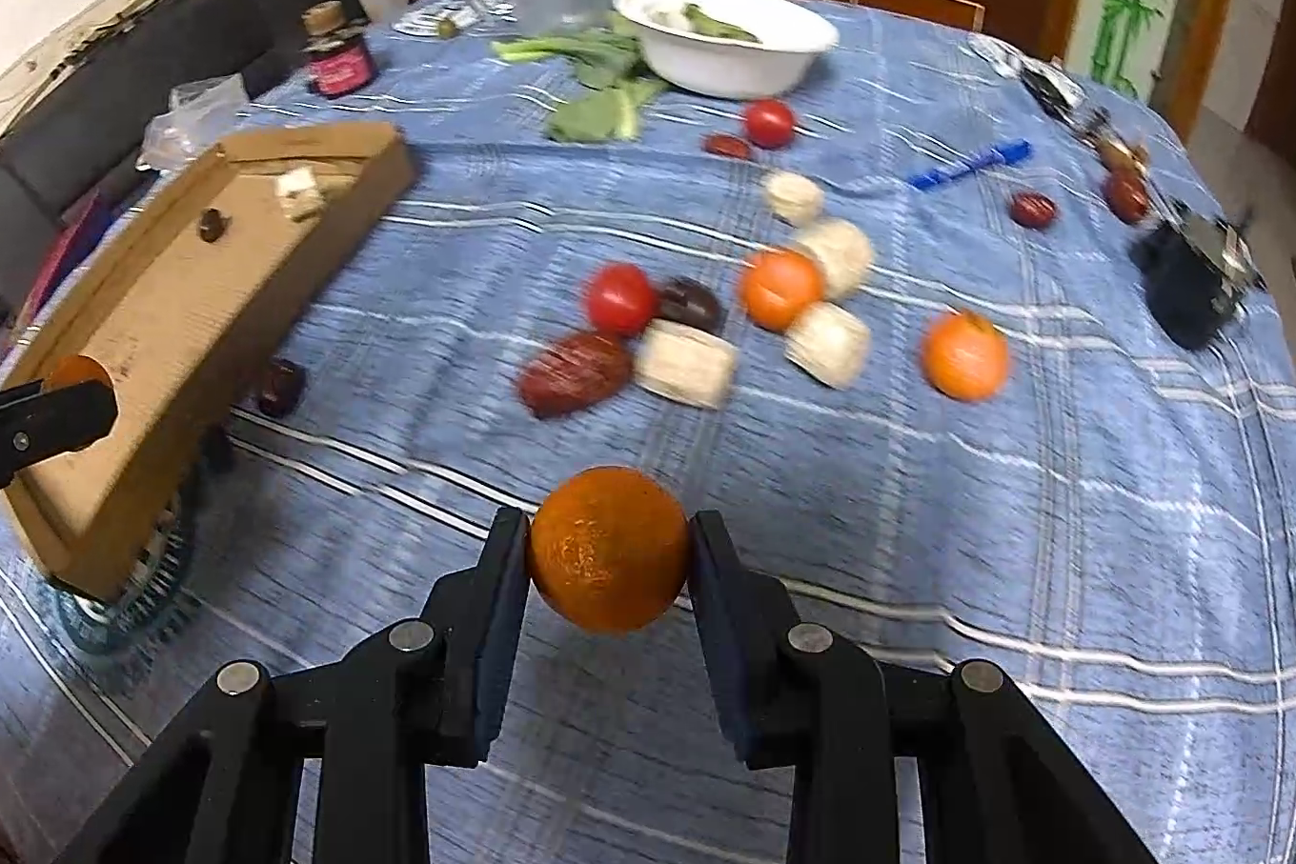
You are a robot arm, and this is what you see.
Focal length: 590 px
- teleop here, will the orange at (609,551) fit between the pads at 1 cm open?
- No.
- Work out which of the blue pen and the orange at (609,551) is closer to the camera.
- The orange is closer to the camera.
